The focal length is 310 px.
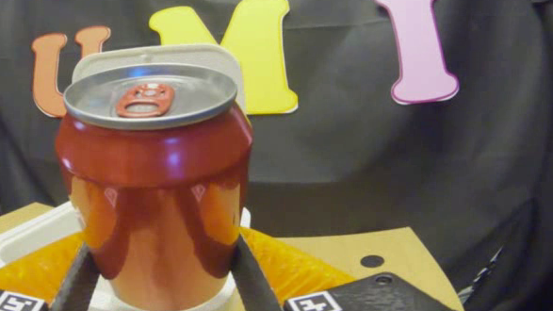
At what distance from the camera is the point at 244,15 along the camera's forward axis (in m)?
0.61

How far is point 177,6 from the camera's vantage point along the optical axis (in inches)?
24.23

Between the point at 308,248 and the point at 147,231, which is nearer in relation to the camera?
the point at 147,231

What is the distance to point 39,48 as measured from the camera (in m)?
0.66

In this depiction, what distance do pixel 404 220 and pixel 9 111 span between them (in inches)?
49.81

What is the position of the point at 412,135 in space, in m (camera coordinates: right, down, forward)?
(0.311, -0.031, 0.630)

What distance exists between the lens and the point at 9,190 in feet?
2.62

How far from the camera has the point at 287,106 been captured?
0.65m

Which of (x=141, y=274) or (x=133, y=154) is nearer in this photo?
(x=133, y=154)

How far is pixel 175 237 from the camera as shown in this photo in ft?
0.29

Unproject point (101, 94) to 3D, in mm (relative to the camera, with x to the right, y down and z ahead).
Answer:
(-53, -20, 79)

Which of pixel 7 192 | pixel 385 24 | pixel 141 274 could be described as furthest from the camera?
pixel 7 192

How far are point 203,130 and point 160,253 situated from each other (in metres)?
0.05

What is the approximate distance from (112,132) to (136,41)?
2.380ft

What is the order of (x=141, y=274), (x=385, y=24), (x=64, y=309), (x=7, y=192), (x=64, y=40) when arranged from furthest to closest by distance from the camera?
(x=7, y=192) → (x=64, y=40) → (x=385, y=24) → (x=141, y=274) → (x=64, y=309)

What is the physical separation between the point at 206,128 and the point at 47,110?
0.92 metres

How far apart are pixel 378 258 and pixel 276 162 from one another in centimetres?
36.3

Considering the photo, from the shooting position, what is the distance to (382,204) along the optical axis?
2.289 feet

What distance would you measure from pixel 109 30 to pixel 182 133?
2.598ft

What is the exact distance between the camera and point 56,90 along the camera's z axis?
0.69m

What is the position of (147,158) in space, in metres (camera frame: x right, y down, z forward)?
(-0.032, 0.002, 0.071)

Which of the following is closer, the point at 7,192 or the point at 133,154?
the point at 133,154

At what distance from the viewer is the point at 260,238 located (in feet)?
0.45
